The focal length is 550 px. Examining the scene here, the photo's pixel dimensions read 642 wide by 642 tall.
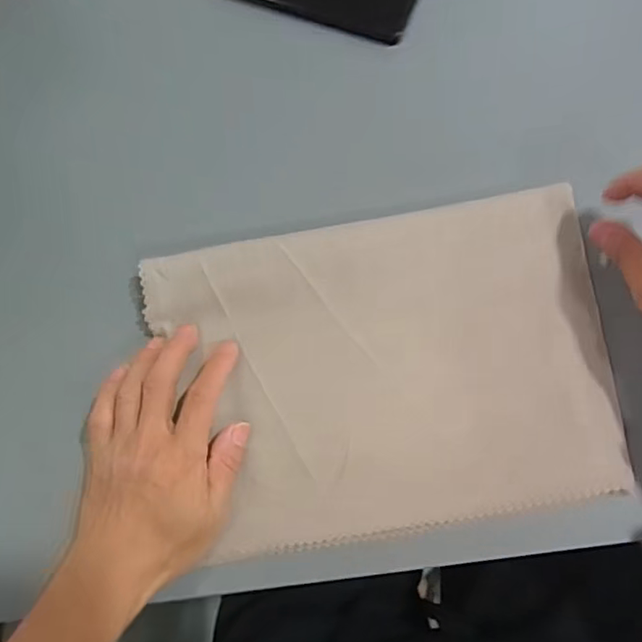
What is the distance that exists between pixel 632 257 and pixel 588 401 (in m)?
0.10

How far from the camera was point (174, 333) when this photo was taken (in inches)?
15.90

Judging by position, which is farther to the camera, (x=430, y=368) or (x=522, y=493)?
(x=430, y=368)

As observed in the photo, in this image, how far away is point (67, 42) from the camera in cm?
52.8

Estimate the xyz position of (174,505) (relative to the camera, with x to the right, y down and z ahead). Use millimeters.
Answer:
(-90, 117, 340)

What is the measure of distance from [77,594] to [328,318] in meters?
0.23

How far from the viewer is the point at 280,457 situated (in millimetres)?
367

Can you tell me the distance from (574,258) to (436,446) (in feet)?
0.54

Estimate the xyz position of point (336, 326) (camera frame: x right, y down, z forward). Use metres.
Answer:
(0.012, 0.006, 0.387)

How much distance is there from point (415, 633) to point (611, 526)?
8.61 inches

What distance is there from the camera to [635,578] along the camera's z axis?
0.41 m

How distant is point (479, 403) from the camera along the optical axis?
36.2cm

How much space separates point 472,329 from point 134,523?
25.5 centimetres

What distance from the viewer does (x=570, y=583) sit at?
397mm

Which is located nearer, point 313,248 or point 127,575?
point 127,575

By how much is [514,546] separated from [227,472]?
19.3cm

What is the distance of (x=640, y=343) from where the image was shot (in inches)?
14.66

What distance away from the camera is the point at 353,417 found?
14.62 inches

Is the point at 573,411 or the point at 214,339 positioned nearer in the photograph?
the point at 573,411

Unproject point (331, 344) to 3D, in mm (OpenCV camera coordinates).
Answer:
(9, 19, 385)

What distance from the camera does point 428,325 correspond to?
0.38m
